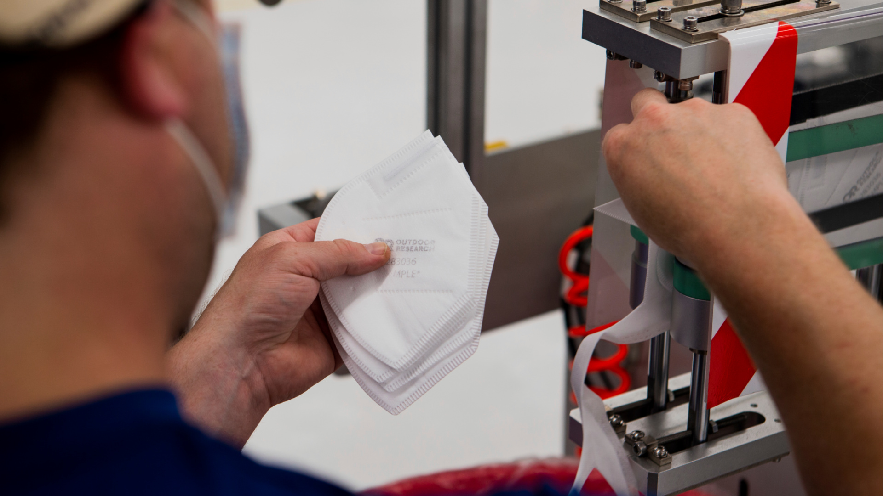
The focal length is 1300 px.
Find the distance between the white folded mask @ column 417, row 274 and the camera. Give it in centimeters. Digits only. 79.6
What's the physical length of the white folded mask @ column 417, row 274 in centimeters? Digits only. 17.4
how wide would u say the white folded mask @ column 417, row 274 is
Give it in centimeters. Digits only. 10.9
For a two-finger grasp, how wide is the metal cylinder @ column 698, row 397 in centimeters? Digits only. 1.1
